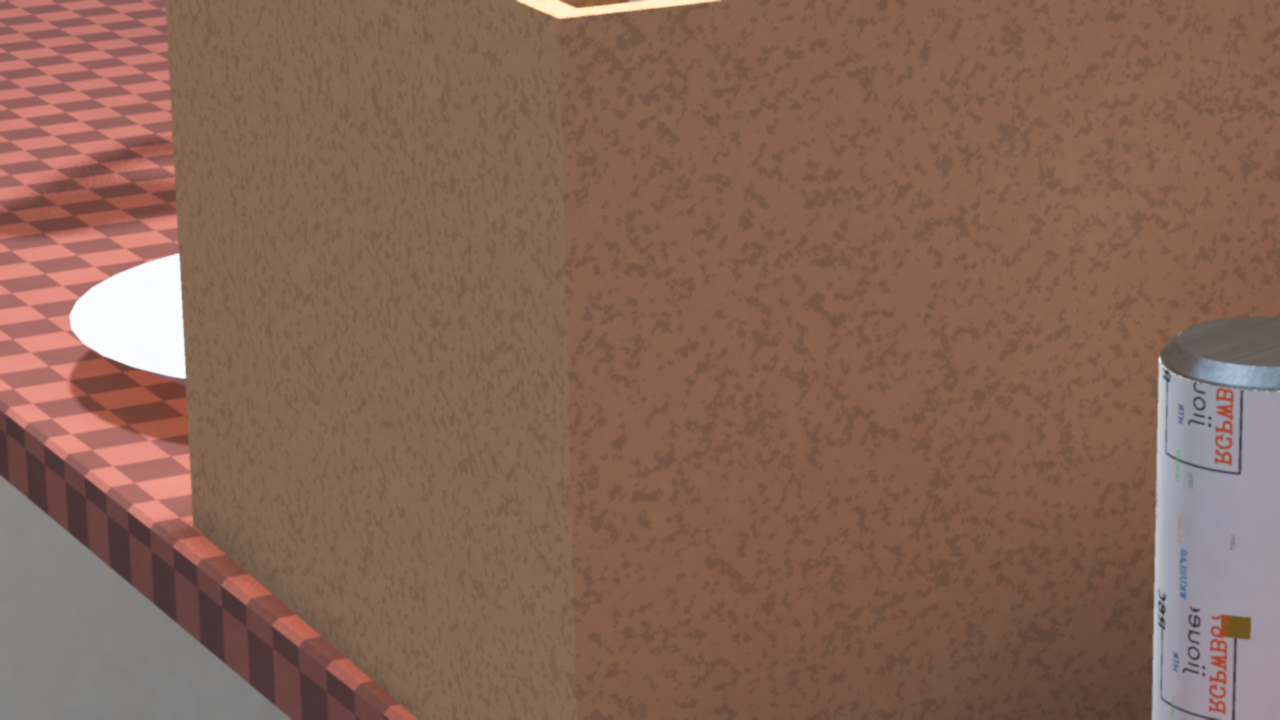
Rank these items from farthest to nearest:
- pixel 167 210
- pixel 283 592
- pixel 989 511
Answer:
pixel 167 210 > pixel 283 592 > pixel 989 511

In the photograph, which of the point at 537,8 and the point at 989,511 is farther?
the point at 989,511

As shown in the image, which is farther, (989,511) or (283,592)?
(283,592)

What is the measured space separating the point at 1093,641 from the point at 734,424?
0.436 feet

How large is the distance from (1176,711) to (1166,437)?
0.071 meters

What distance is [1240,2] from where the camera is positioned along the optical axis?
1048mm

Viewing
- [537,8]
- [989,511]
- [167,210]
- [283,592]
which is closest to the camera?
[537,8]

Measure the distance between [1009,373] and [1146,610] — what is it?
8.6 cm

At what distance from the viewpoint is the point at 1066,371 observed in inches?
41.48

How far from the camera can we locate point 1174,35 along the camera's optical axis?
3.418 ft

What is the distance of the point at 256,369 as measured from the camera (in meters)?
1.207

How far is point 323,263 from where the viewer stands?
3.740ft

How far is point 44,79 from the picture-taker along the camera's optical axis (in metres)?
1.936

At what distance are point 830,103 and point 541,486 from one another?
122 millimetres

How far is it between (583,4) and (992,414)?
297 mm

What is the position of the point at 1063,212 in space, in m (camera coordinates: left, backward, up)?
(-0.111, -1.041, 0.038)

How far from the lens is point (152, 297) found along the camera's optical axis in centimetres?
148.7

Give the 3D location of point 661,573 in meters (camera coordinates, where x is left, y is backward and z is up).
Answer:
(-0.005, -1.015, -0.054)

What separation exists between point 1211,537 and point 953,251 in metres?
0.104

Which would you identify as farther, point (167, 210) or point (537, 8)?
point (167, 210)

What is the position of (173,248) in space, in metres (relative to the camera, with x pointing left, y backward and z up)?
(0.190, -1.624, 0.045)

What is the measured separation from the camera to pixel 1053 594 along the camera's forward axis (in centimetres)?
107.0

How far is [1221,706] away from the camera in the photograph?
0.995 m
